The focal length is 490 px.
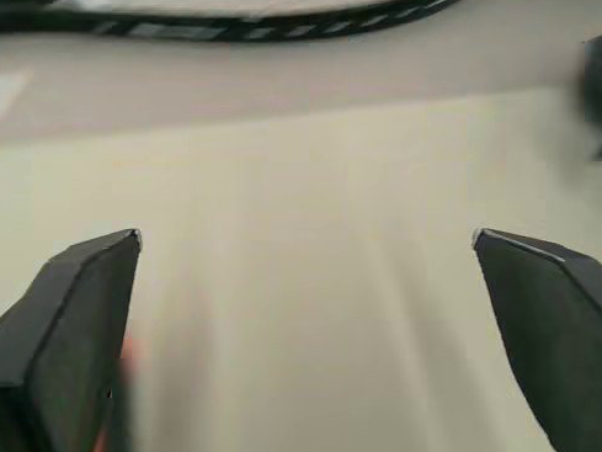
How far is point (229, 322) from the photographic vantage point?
18.1 centimetres

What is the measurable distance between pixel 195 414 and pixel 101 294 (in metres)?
0.093

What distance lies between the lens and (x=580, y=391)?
0.237 feet

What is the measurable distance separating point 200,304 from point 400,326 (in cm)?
7.6

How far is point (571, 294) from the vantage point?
7.5cm

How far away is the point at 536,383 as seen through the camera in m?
0.083

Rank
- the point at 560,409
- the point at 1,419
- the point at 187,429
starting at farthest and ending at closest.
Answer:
the point at 187,429 → the point at 560,409 → the point at 1,419

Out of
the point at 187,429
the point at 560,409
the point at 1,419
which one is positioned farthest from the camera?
the point at 187,429

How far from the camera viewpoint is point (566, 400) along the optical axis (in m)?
0.075

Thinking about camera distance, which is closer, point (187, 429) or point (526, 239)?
point (526, 239)

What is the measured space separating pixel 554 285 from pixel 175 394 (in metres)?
0.125

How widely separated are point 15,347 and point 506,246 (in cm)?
8.3

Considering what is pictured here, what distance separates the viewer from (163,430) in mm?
152

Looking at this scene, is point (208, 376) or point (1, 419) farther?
point (208, 376)

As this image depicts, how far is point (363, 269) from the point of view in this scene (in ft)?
0.650

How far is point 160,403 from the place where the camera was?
6.24 inches

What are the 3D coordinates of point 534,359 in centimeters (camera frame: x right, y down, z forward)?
(3.9, 2.3, 8.4)

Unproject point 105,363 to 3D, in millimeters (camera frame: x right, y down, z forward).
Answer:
(-33, 23, 79)

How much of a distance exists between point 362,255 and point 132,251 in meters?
0.123

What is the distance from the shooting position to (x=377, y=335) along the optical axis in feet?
0.579

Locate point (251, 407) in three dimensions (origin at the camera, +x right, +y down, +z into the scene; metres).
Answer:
(-0.016, 0.059, 0.158)
